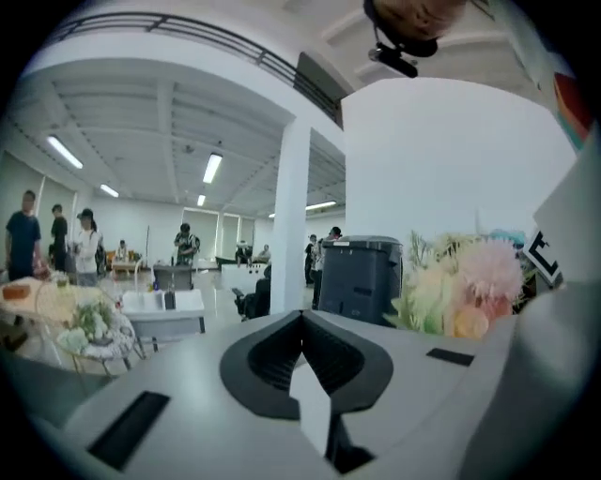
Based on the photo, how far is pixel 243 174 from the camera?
3.12 metres

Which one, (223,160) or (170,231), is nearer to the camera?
(223,160)

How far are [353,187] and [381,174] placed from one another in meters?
0.41

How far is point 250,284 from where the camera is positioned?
385.0 centimetres

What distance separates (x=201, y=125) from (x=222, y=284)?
381.2 centimetres

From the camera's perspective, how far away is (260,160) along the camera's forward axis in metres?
2.54

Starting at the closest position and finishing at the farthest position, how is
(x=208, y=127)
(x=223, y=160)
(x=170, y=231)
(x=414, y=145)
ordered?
(x=414, y=145), (x=208, y=127), (x=223, y=160), (x=170, y=231)

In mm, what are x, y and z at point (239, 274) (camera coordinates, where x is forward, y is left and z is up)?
(3689, 1672, -891)

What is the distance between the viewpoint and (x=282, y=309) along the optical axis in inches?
47.96

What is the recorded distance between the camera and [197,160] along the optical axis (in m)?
2.31

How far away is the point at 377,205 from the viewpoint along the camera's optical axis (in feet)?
5.19

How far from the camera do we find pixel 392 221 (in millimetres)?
1448

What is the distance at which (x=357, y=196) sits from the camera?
1790 mm

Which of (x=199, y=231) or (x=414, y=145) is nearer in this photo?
(x=414, y=145)

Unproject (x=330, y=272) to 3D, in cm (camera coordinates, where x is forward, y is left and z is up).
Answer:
(108.7, -23.0, -23.9)

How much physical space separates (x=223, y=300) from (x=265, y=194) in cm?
309.1

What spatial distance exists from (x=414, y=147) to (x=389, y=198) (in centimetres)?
70.8
